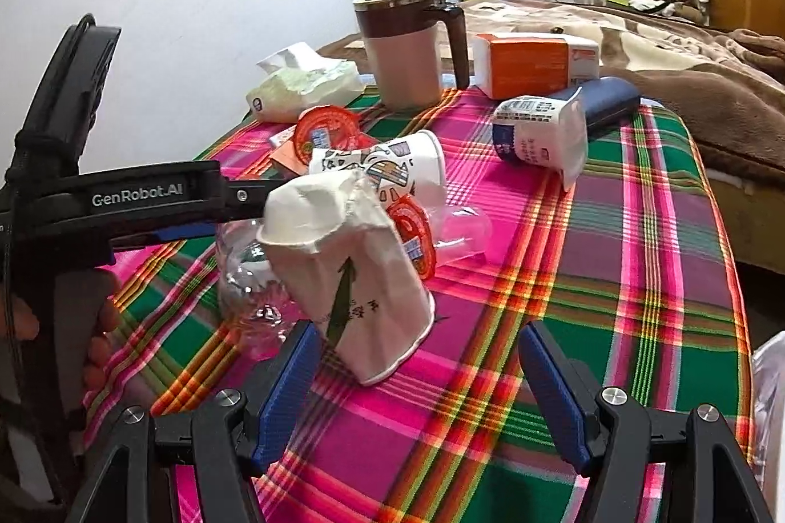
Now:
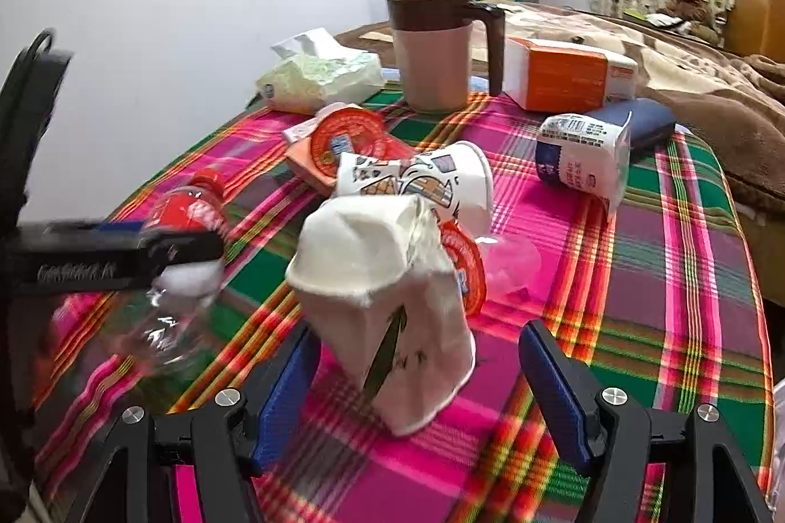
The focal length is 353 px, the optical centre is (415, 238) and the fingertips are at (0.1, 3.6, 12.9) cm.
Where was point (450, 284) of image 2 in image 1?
[388, 237]
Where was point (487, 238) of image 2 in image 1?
[438, 208]
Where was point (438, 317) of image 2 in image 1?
[381, 267]
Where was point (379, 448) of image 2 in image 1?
[349, 397]
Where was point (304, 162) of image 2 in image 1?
[289, 165]
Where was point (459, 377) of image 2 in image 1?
[418, 330]
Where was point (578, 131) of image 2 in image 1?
[528, 109]
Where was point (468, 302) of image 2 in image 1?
[423, 264]
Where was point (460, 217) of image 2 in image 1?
[416, 194]
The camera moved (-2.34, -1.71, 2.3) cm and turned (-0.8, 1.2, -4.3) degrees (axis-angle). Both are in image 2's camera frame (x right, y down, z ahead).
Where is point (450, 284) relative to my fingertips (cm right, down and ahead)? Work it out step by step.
In image 1: (388, 237)
Lens distortion: small
Without the rotation = (388, 237) rotated by (0.8, -1.2, 4.3) degrees = (381, 230)
Parallax in x = 381 − 450 = -69 px
Pixels from centre = 381 − 415 = -34 px
Depth = (focal length × move right − pixels from centre × move ahead) / parallax = (353 × (-2.34) − (-34) × 2.3) / (-69) = (-826.02 − (-78.2)) / (-69) = -747.82 / (-69) = 10.8 cm
Right of the camera = (x − centre x) × depth / focal length = (450 − 415) × 10.8 / 353 = 1.1 cm
Down from the camera = (y − centre y) × depth / focal length = (284 − 238) × 10.8 / 353 = 1.4 cm
Offset = (right, down, depth) − fingertips = (1.1, 1.4, 10.8) − (0.1, 3.6, 12.9) = (1.0, -2.2, -2.1) cm
Between the fingers? no
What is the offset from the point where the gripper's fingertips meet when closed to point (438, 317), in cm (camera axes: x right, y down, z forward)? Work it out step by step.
In image 1: (381, 267)
Lens distortion: small
Without the rotation = (381, 267) rotated by (0.8, -1.2, 4.3) degrees = (372, 259)
Parallax in x = 372 − 438 = -66 px
Pixels from centre = 372 − 415 = -43 px
Depth = (focal length × move right − pixels from centre × move ahead) / parallax = (353 × (-2.34) − (-43) × 2.3) / (-66) = (-826.02 − (-98.9)) / (-66) = -727.12 / (-66) = 11.0 cm
Right of the camera = (x − centre x) × depth / focal length = (438 − 415) × 11.0 / 353 = 0.7 cm
Down from the camera = (y − centre y) × depth / focal length = (317 − 238) × 11.0 / 353 = 2.5 cm
Offset = (right, down, depth) − fingertips = (0.7, 2.5, 11.0) − (0.1, 3.6, 12.9) = (0.6, -1.1, -1.9) cm
Between the fingers? maybe
